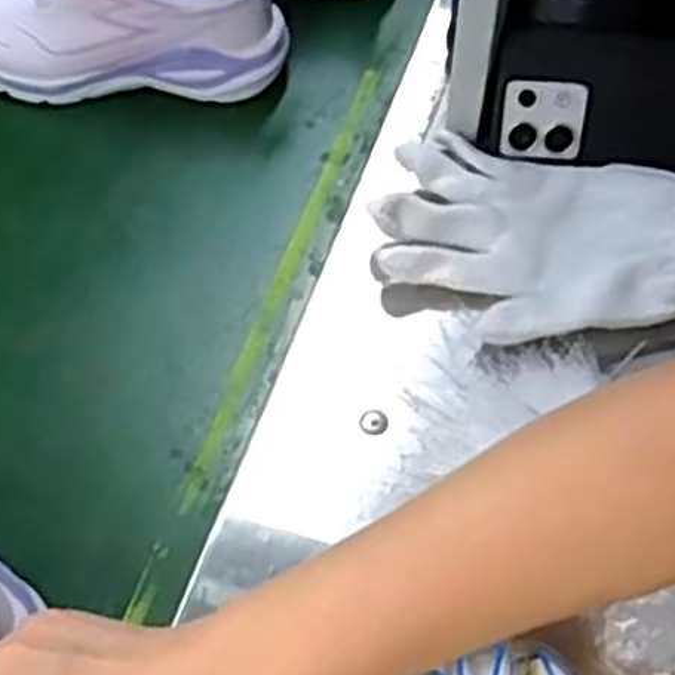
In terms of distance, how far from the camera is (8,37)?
62.2 centimetres

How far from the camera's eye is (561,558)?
346 mm

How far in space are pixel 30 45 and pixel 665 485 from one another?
477 mm

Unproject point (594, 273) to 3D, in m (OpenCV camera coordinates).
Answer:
(0.138, -0.034, 0.528)

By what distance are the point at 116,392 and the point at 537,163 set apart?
0.888ft

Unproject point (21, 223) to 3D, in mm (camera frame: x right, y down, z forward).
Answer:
(-190, -68, 600)

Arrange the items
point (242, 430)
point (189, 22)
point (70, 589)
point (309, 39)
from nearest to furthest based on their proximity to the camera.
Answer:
point (70, 589) < point (242, 430) < point (189, 22) < point (309, 39)

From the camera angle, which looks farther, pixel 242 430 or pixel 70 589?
pixel 242 430

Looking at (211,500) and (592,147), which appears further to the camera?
(592,147)

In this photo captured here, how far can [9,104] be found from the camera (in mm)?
651

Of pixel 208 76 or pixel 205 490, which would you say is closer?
pixel 205 490

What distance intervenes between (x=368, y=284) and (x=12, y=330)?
0.203m

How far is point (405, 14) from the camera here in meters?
0.707

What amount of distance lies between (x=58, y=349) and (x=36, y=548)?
0.116 m

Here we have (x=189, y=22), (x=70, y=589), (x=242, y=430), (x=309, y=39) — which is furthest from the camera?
(x=309, y=39)

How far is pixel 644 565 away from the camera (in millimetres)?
348

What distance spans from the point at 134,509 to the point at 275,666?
186 mm

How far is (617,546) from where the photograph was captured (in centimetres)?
34.6

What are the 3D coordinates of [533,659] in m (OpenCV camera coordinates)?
(0.084, 0.139, 0.416)

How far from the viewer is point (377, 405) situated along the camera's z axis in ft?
1.653

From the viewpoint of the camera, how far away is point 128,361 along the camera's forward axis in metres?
0.542

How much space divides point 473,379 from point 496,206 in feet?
0.350

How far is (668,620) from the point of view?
1.378 feet
